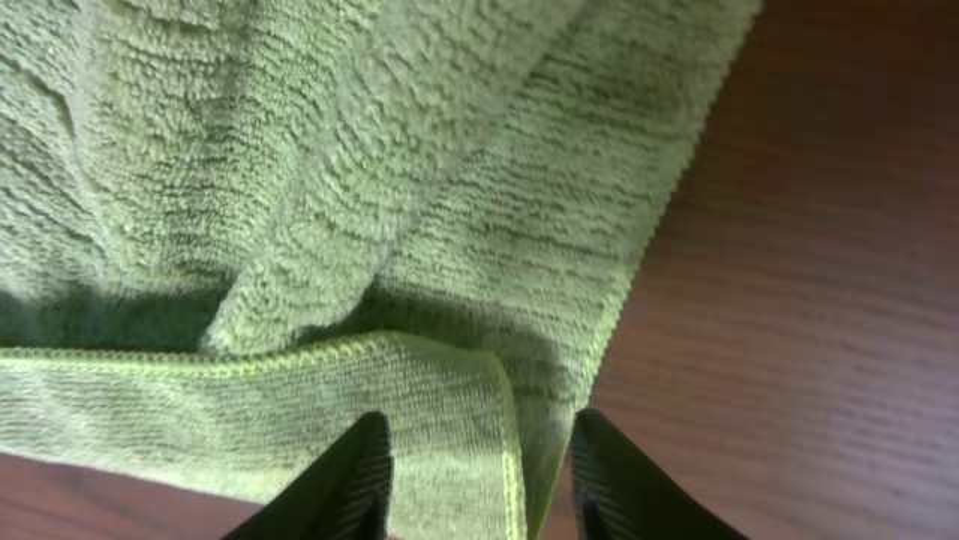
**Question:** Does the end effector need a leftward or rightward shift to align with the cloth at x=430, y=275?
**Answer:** left

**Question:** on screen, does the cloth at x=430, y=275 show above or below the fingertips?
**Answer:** above

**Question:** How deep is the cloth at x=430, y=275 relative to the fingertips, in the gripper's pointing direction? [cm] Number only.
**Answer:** 3.6

